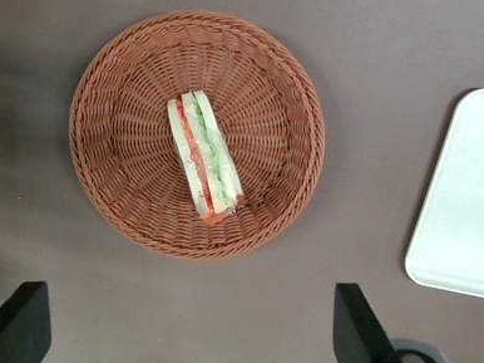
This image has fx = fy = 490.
[request] gripper goes 20 cm forward, fingertips short of the basket @ (x=168, y=55)?
[reply] Yes
[request] From the camera's view, is the basket @ (x=168, y=55) to the right of my hand?
[reply] No
[request] To reach the plastic-wrapped sandwich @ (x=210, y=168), which vertical direction in the picture must the basket @ (x=168, y=55) travel?
[reply] down
[request] After a forward step of 20 cm, would the gripper's fingertips sit beyond the plastic-wrapped sandwich?
[reply] No
